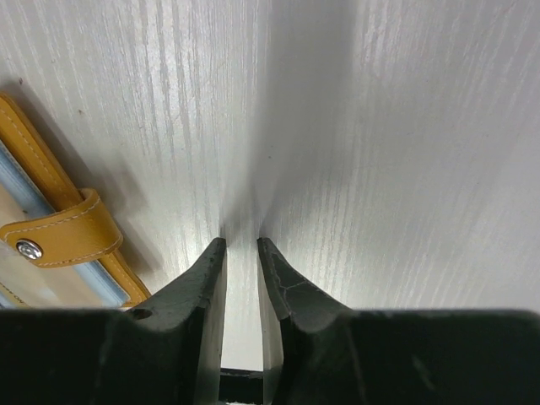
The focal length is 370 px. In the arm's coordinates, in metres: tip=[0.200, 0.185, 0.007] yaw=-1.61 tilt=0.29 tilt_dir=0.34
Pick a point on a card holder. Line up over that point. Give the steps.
Card holder: pixel (71, 236)
Spot straight below the gripper: (240, 244)
Gap right in the picture ≈ -0.058 m
Gap up in the picture ≈ 0.018 m
Picture right, in the arm's axes = (cos(yaw), sin(yaw)) = (cos(-1.61), sin(-1.61)) = (-0.039, -0.999)
Picture up, in the arm's axes = (-sin(yaw), cos(yaw)) = (0.999, -0.039)
Move = gap right × picture right + gap up × picture up = -0.058 × (-0.039, -0.999) + 0.018 × (0.999, -0.039) = (0.020, 0.057) m
Goal = tip + move = (0.200, 0.185) + (0.020, 0.057) = (0.220, 0.242) m
Length of the move = √(0.020² + 0.057²) = 0.060 m
Lined up to begin with (within 0.02 m)? 0.060 ≥ 0.02, so no
